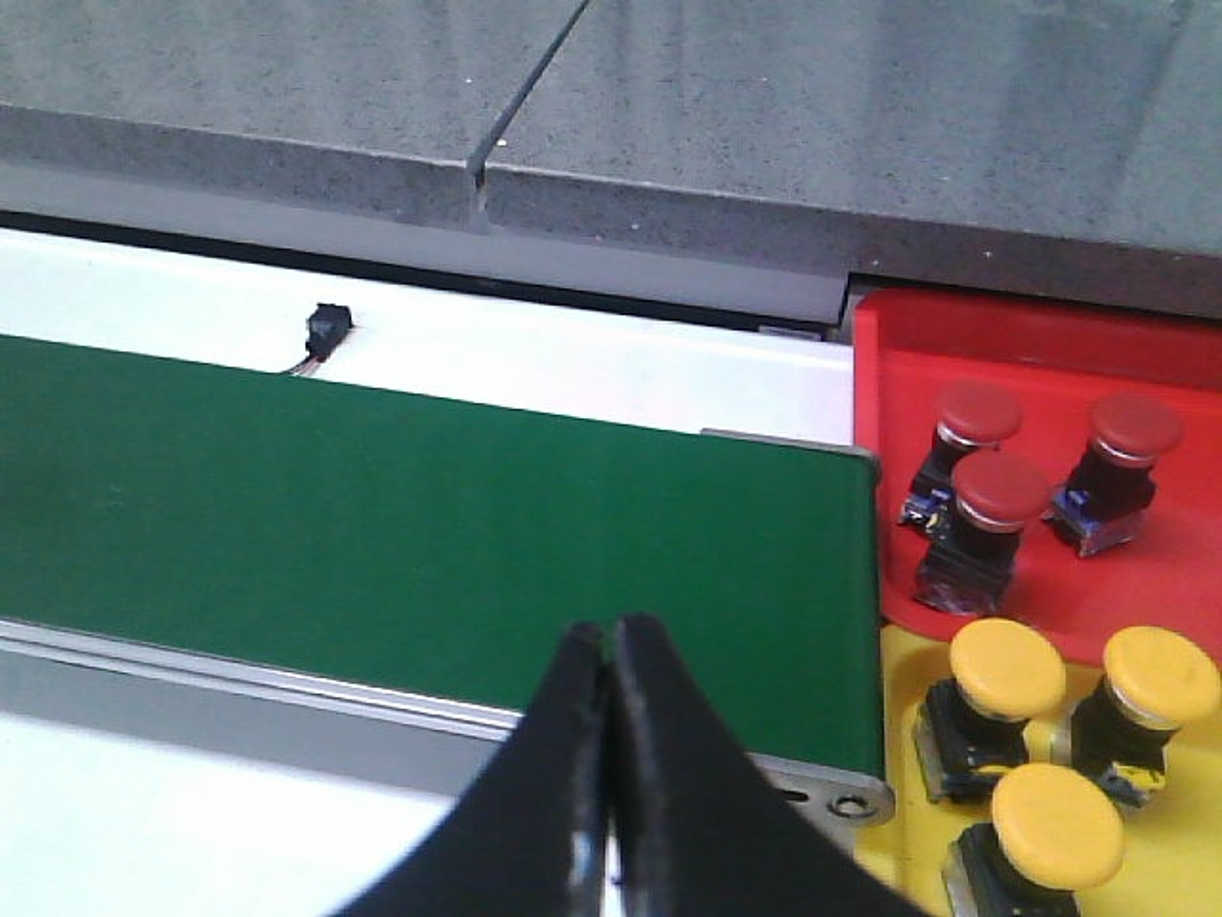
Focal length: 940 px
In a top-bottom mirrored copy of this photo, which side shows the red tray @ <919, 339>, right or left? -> right
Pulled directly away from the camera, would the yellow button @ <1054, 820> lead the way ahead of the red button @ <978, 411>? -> no
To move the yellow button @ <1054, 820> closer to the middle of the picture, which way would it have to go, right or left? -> left
